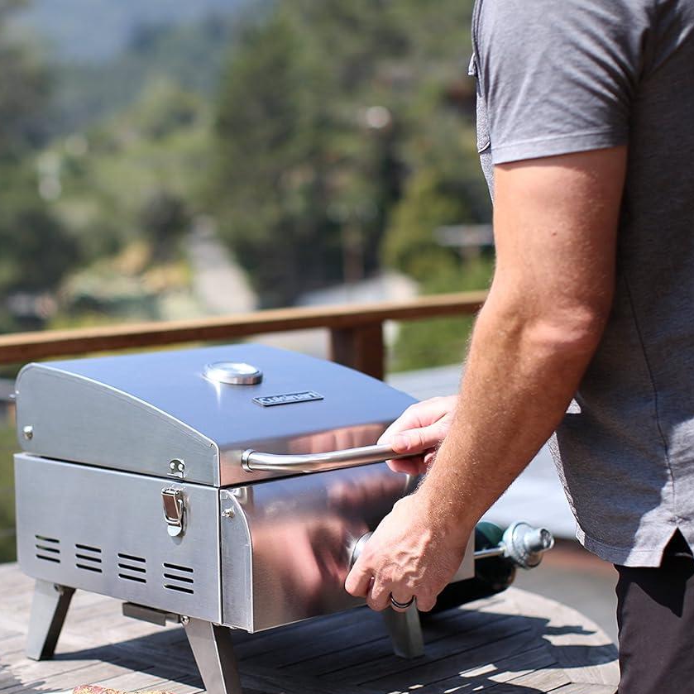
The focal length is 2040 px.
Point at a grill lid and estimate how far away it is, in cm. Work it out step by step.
Pixel: (198, 412)
Edge pixels: (20, 412), (410, 401)
Size in the image = √((410 − 20)² + (412 − 401)²) = 390 px
Physical size ≈ 45.7 cm
Distance from the camera = focal length × physical size / size in the image = 2040 × 45.7 / 390 = 239.0 cm
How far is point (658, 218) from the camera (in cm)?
196.4
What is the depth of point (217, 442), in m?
2.223
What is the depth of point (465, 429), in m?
2.029
